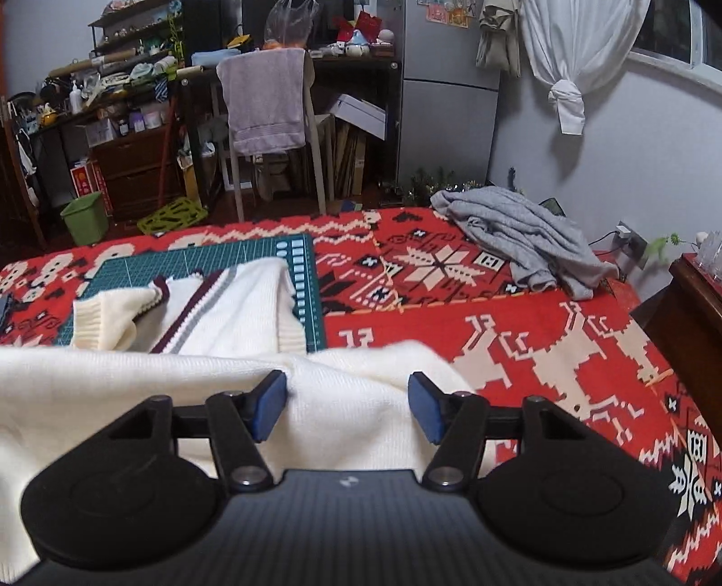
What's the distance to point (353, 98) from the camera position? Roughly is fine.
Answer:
The camera is 52 in from point (353, 98).
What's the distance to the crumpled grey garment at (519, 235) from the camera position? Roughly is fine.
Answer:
The camera is 14 in from the crumpled grey garment at (519, 235).
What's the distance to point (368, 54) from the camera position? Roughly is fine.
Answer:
The camera is 48 in from point (368, 54).
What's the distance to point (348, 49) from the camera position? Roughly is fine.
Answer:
The camera is 48 in from point (348, 49).
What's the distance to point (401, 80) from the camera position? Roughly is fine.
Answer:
The camera is 49 in from point (401, 80).
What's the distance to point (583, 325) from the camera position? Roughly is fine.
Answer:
The camera is 11 in from point (583, 325).
